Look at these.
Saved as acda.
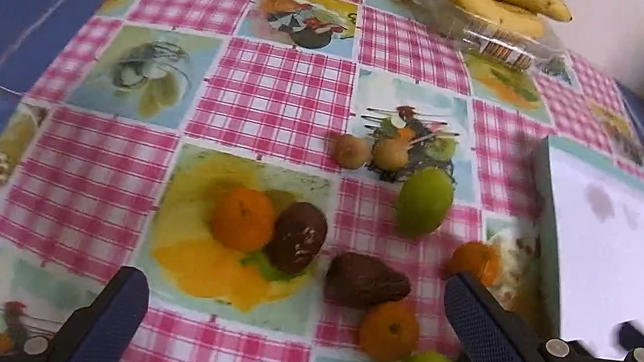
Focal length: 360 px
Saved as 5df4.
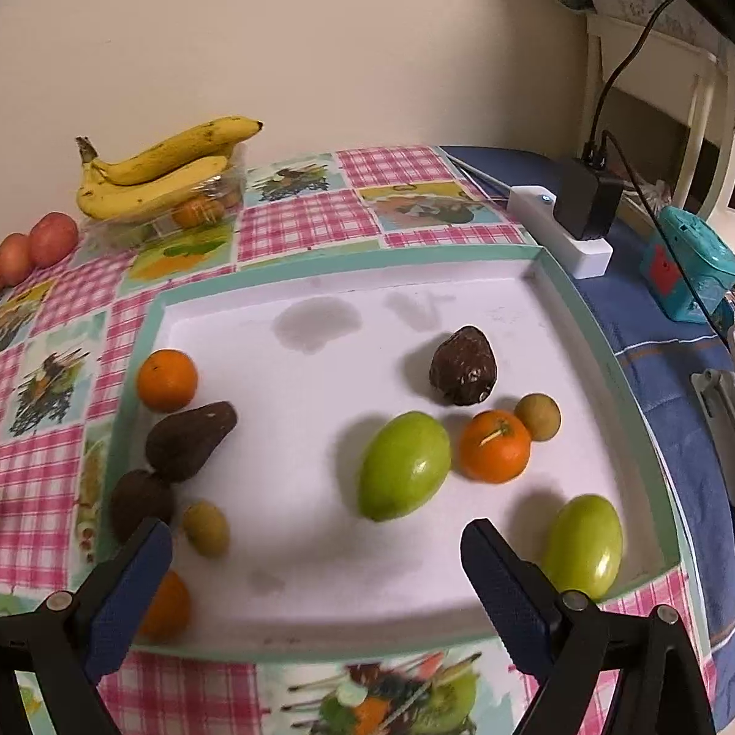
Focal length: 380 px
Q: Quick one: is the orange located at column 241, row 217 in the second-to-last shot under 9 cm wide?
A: Yes
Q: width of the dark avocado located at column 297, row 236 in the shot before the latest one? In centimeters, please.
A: Approximately 3.1 cm.
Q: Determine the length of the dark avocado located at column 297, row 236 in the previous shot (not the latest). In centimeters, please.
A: Approximately 4.6 cm.
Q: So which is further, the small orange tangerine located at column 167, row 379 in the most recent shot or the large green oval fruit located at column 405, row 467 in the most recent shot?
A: The farther one is the small orange tangerine.
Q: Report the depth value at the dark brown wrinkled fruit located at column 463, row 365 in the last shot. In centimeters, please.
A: 17.7 cm.
